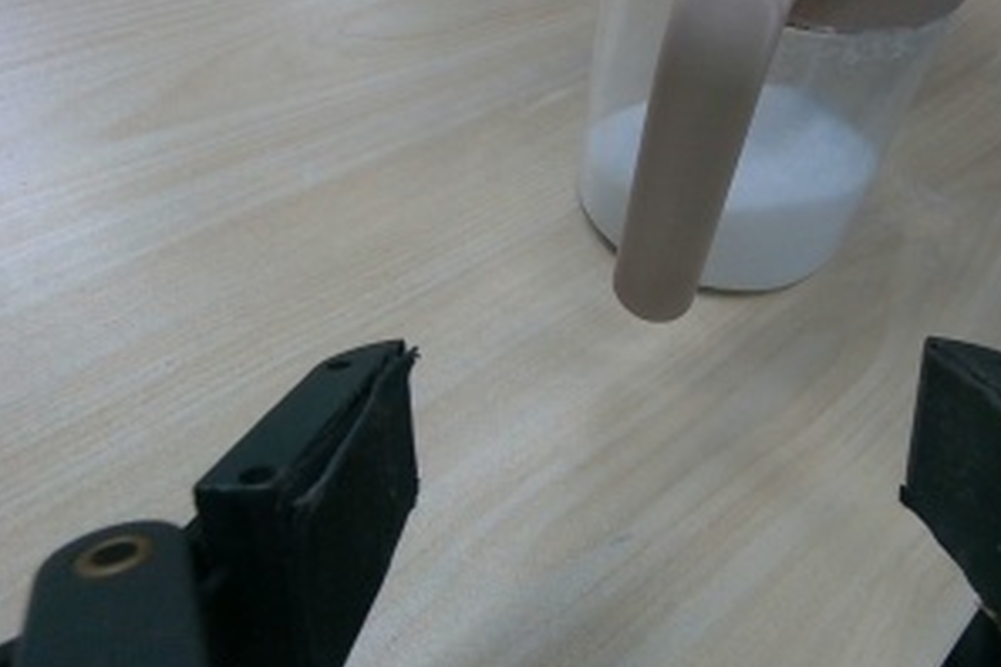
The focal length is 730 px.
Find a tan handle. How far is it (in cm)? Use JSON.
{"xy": [733, 1], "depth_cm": 11.7}
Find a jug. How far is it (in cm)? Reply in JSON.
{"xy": [773, 25], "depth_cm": 11.9}
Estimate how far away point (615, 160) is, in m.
0.188
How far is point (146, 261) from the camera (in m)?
0.183
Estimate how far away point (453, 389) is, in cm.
16.9
